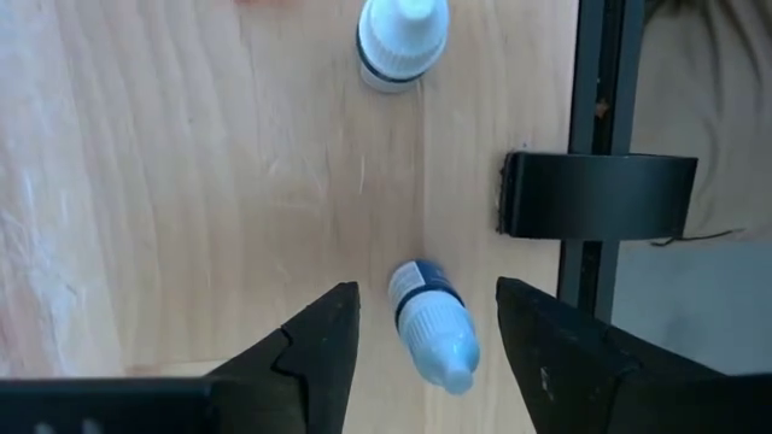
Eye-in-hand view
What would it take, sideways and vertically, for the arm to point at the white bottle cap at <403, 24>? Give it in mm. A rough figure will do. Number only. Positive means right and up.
(-8, +64)
